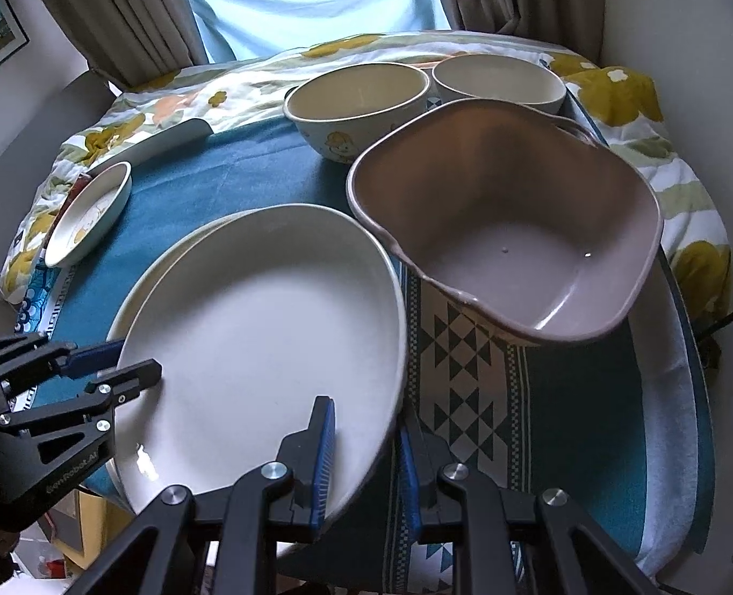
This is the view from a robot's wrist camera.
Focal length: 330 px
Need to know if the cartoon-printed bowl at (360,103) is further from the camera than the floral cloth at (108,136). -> No.
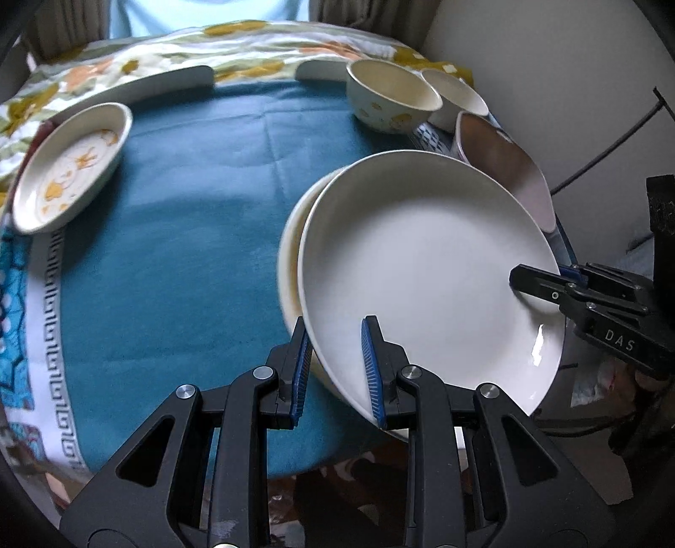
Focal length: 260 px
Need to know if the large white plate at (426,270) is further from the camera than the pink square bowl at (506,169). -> No.
